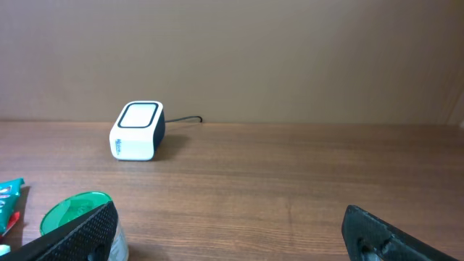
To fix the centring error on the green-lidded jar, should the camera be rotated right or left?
left
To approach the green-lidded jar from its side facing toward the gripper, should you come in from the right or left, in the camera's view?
right
